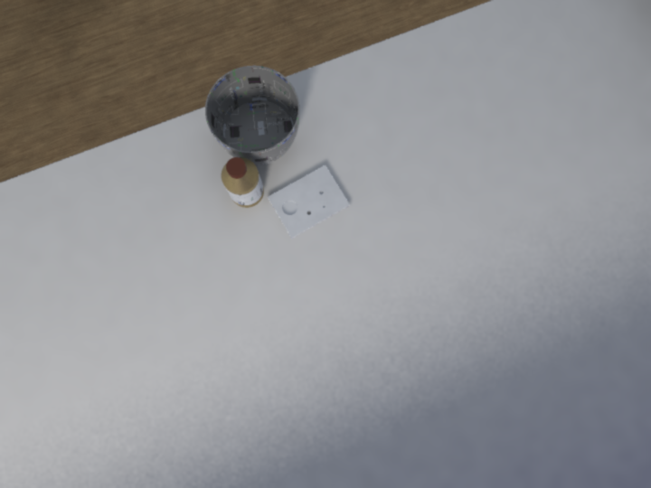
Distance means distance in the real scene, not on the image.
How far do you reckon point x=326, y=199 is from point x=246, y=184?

15.2 cm.

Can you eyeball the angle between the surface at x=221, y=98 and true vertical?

8 degrees.

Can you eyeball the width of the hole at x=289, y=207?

2.6 cm.

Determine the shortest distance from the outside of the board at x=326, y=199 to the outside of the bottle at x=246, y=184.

0.8 cm.

